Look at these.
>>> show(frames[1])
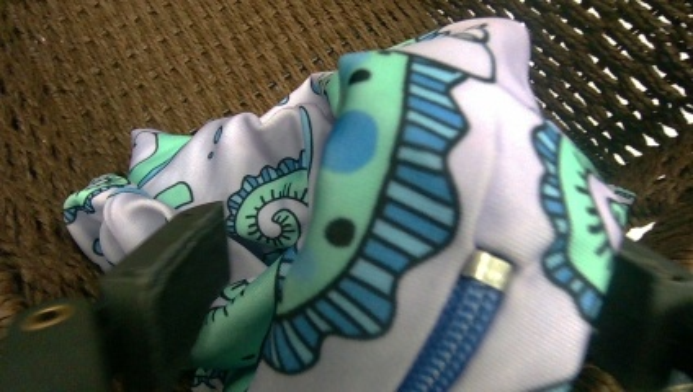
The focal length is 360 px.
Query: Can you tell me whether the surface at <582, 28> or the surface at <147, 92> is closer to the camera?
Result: the surface at <582, 28>
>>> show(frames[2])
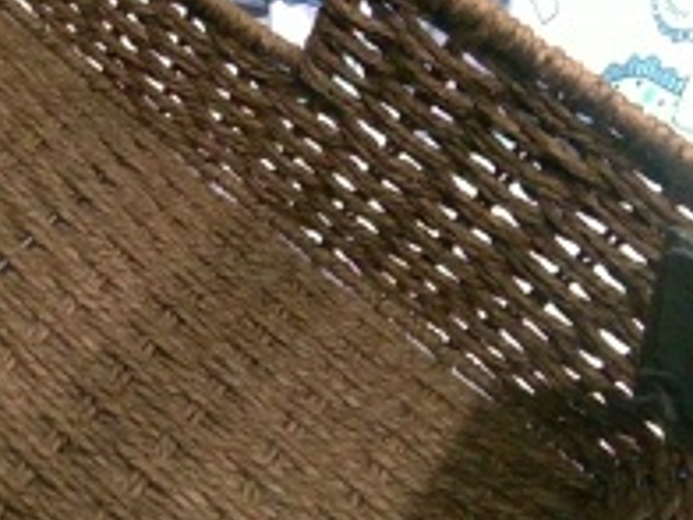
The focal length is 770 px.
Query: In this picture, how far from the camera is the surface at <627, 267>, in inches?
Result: 7.8 inches
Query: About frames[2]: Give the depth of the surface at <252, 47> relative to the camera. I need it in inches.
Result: 8.6 inches
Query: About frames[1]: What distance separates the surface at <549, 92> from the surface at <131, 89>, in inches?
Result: 10.6 inches
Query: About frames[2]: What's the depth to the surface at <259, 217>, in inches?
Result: 10.3 inches
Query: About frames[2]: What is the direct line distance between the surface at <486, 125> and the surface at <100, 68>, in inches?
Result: 5.5 inches
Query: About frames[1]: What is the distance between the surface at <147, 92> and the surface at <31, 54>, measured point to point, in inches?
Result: 3.0 inches
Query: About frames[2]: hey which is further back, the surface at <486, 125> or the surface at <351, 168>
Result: the surface at <351, 168>
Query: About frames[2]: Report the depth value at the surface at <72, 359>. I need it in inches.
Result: 8.7 inches
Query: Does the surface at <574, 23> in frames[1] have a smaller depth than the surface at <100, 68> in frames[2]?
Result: yes
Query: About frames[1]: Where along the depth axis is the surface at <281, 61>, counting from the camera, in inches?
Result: 9.5 inches
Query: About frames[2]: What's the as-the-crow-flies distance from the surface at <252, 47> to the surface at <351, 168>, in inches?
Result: 1.8 inches
